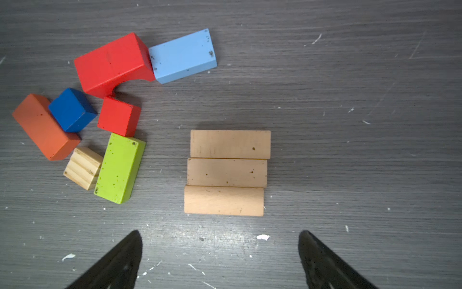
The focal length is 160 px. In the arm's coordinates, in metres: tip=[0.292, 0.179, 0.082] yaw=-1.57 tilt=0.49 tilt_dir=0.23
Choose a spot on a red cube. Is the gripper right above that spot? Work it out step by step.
Red cube: pixel (119, 114)
Where the gripper would land: (228, 203)
Offset right in the image ≈ -0.108 m
Offset up in the image ≈ 0.078 m
Image right, in the arm's axes = (cos(yaw), sin(yaw)) = (cos(-1.57), sin(-1.57)) = (0.001, -1.000)
Image up, in the arm's axes = (-sin(yaw), cos(yaw)) = (1.000, 0.001)
Move = offset right · image right + offset up · image up = -0.108 · (0.001, -1.000) + 0.078 · (1.000, 0.001) = (0.078, 0.108) m
Goal = tip + move = (0.292, 0.179) + (0.078, 0.108) = (0.370, 0.287) m
Length of the move = √(0.078² + 0.108²) = 0.133 m
Lined up (within 0.02 m)? 0.133 ≥ 0.02, so no
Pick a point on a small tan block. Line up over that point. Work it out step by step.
Small tan block: pixel (209, 172)
Where the gripper would land: (228, 203)
Offset right in the image ≈ -0.019 m
Offset up in the image ≈ 0.027 m
Image right, in the arm's axes = (cos(yaw), sin(yaw)) = (cos(-1.57), sin(-1.57)) = (0.001, -1.000)
Image up, in the arm's axes = (-sin(yaw), cos(yaw)) = (1.000, 0.001)
Move = offset right · image right + offset up · image up = -0.019 · (0.001, -1.000) + 0.027 · (1.000, 0.001) = (0.027, 0.019) m
Goal = tip + move = (0.292, 0.179) + (0.027, 0.019) = (0.319, 0.198) m
Length of the move = √(0.027² + 0.019²) = 0.033 m
Already lined up (within 0.02 m)? 0.033 ≥ 0.02, so no
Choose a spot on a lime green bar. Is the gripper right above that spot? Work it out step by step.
Lime green bar: pixel (125, 148)
Where the gripper would land: (228, 203)
Offset right in the image ≈ -0.102 m
Offset up in the image ≈ 0.047 m
Image right, in the arm's axes = (cos(yaw), sin(yaw)) = (cos(-1.57), sin(-1.57)) = (0.001, -1.000)
Image up, in the arm's axes = (-sin(yaw), cos(yaw)) = (1.000, 0.001)
Move = offset right · image right + offset up · image up = -0.102 · (0.001, -1.000) + 0.047 · (1.000, 0.001) = (0.047, 0.102) m
Goal = tip + move = (0.292, 0.179) + (0.047, 0.102) = (0.339, 0.281) m
Length of the move = √(0.047² + 0.102²) = 0.112 m
Lined up (within 0.02 m)? 0.112 ≥ 0.02, so no
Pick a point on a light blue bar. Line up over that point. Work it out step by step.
Light blue bar: pixel (182, 57)
Where the gripper would land: (228, 203)
Offset right in the image ≈ -0.044 m
Offset up in the image ≈ 0.127 m
Image right, in the arm's axes = (cos(yaw), sin(yaw)) = (cos(-1.57), sin(-1.57)) = (0.001, -1.000)
Image up, in the arm's axes = (-sin(yaw), cos(yaw)) = (1.000, 0.001)
Move = offset right · image right + offset up · image up = -0.044 · (0.001, -1.000) + 0.127 · (1.000, 0.001) = (0.127, 0.044) m
Goal = tip + move = (0.292, 0.179) + (0.127, 0.044) = (0.419, 0.223) m
Length of the move = √(0.127² + 0.044²) = 0.134 m
Already lined up (within 0.02 m)? 0.134 ≥ 0.02, so no
